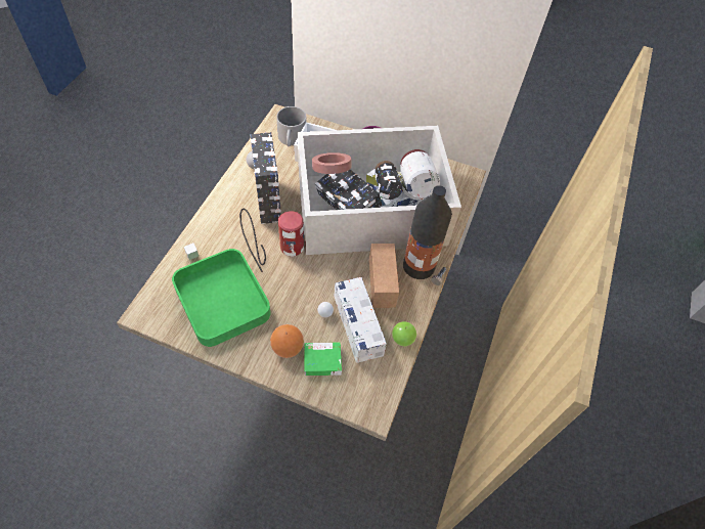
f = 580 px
<question>Tell me the distance from the viewpoint to the spot at pixel 205,367.
[A] 210 cm [B] 423 cm</question>
<answer>A</answer>
<question>Quick sanity check: the box at 359,320 more than 200 cm out from the camera?
[A] No [B] Yes</question>
<answer>A</answer>
<question>What's the camera depth reading for the jar at 419,173?
[A] 149 cm [B] 74 cm</question>
<answer>A</answer>
<question>Depth reading at the bottle at 427,234?
[A] 68 cm [B] 48 cm [C] 140 cm [D] 98 cm</question>
<answer>C</answer>
<question>Give me the range from the camera to the spot at pixel 218,304.
[A] 226 cm [B] 148 cm</question>
<answer>B</answer>
